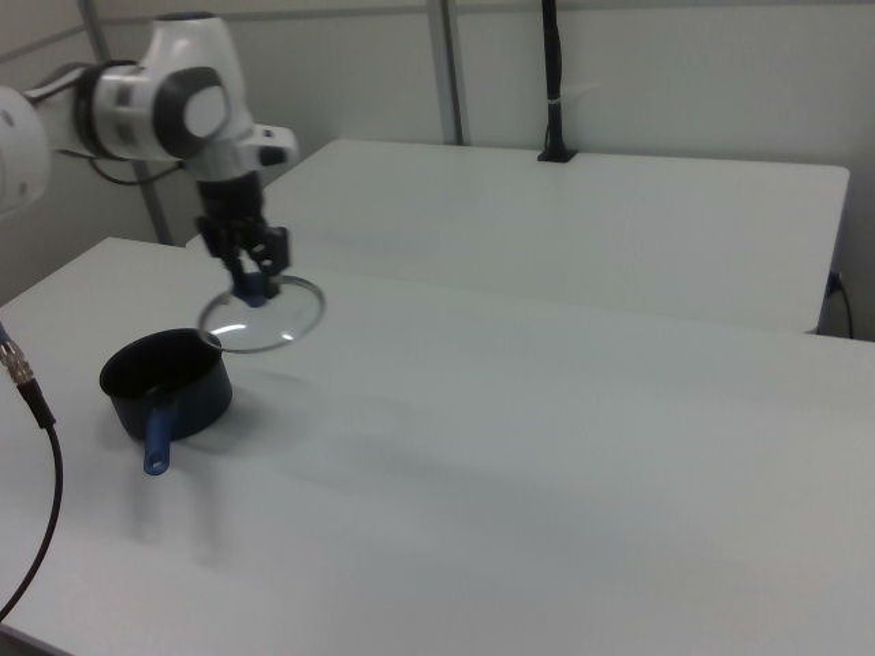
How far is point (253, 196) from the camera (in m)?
1.002
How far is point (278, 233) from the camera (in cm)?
101.3
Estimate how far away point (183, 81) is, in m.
0.844
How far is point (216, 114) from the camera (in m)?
0.882
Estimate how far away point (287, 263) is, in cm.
105.0
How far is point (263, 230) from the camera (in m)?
1.019
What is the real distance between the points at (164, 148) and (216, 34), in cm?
14.7
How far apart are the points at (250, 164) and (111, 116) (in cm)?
17.3
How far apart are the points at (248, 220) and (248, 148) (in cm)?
9.7
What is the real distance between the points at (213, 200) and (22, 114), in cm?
33.8
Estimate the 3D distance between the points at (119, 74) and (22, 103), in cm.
20.0
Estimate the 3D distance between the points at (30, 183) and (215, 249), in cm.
42.3
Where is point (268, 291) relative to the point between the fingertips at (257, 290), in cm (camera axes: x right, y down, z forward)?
2.1, 0.3, -3.1
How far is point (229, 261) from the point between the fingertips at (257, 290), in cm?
5.3
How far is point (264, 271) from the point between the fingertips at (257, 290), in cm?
6.0
